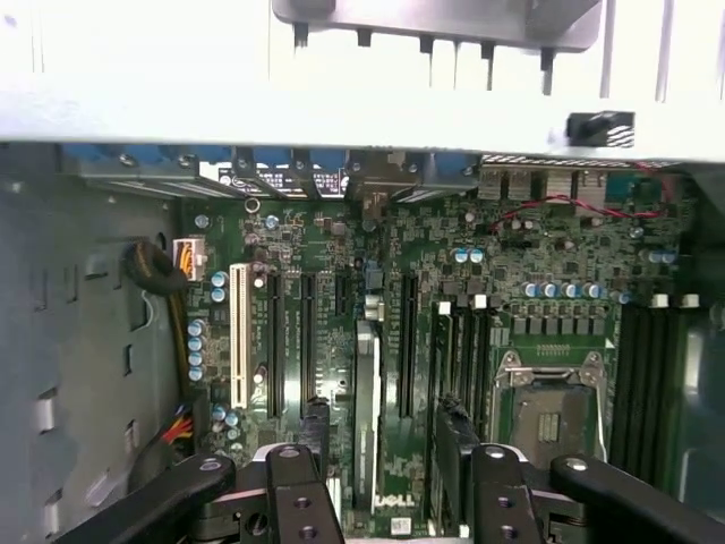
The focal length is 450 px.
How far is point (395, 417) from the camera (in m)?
0.284
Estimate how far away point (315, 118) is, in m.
0.119
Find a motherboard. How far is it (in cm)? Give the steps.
Pixel: (479, 300)
Edge pixels: (190, 380), (620, 340)
Size in pixels = √((620 − 190)² + (380 − 340)²) = 432 px
Real size ≈ 27.3 cm
Distance from the camera = focal length × real size ÷ size in pixels = 450 × 27.3 ÷ 432 = 28.4 cm
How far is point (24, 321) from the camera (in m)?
0.142
